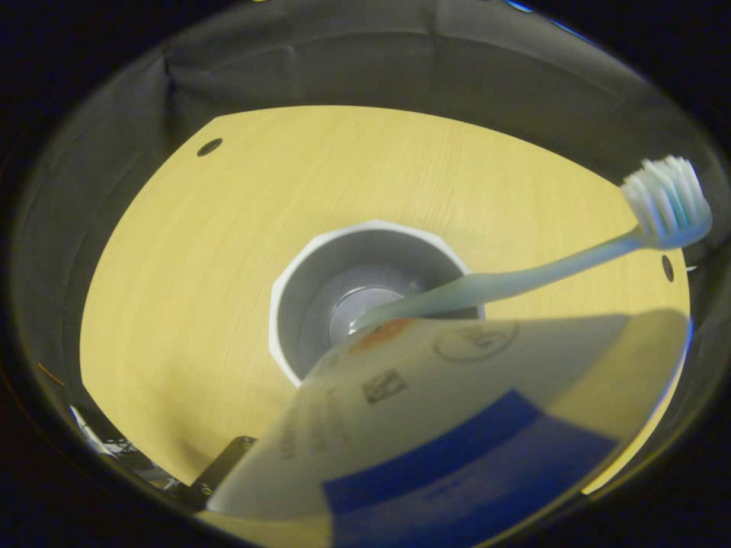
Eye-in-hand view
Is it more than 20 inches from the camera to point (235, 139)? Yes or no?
No
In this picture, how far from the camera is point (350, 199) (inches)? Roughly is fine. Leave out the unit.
9
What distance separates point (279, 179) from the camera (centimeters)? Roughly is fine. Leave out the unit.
26
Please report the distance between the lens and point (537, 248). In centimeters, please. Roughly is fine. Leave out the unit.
20
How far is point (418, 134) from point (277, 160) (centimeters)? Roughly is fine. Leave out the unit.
19
